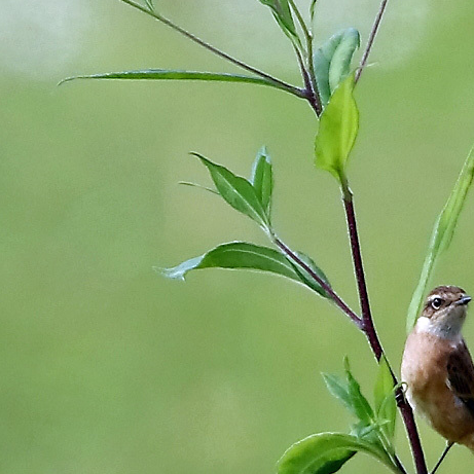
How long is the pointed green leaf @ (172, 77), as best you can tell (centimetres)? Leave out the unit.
11.7
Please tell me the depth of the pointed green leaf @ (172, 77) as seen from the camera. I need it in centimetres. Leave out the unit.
87.2
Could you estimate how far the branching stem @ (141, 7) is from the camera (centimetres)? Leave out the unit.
88.1
